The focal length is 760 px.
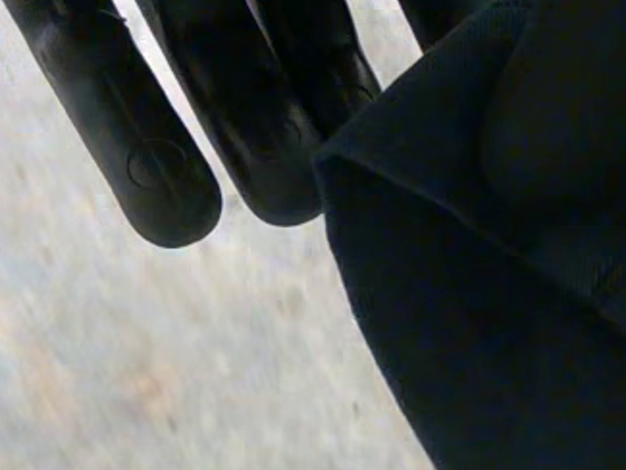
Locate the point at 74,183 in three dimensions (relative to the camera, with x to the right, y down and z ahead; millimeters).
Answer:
(-167, -36, 548)

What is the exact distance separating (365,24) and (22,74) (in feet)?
0.843

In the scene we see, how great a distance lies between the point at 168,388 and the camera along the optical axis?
0.514 metres

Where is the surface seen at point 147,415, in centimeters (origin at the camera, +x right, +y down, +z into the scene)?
(-10.8, 11.9, 51.0)

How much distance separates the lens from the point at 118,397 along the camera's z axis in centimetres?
51.2

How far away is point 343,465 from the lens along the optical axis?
0.505m

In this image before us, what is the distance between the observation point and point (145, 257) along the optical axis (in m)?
0.536

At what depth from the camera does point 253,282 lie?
534mm

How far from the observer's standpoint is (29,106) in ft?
1.839

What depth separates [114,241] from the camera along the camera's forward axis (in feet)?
1.766

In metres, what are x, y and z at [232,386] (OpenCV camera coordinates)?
(-0.053, 0.102, 0.516)

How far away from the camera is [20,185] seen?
0.546 m

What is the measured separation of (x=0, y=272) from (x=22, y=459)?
0.409 ft

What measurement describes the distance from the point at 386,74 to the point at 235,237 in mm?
172

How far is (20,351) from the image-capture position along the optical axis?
51.7 cm
